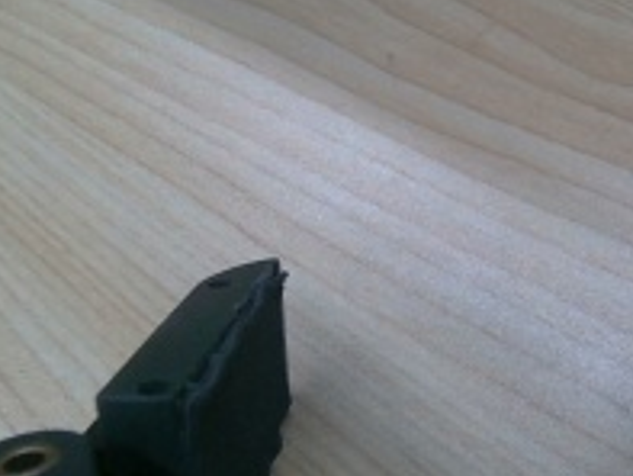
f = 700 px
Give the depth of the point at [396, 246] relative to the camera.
0.126 m, roughly.
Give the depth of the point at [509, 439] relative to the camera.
0.105 m, roughly.
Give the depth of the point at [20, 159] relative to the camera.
0.149 m, roughly.
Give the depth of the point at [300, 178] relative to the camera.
0.137 m, roughly.
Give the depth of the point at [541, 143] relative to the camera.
0.133 m, roughly.
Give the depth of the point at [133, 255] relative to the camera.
0.133 m, roughly.
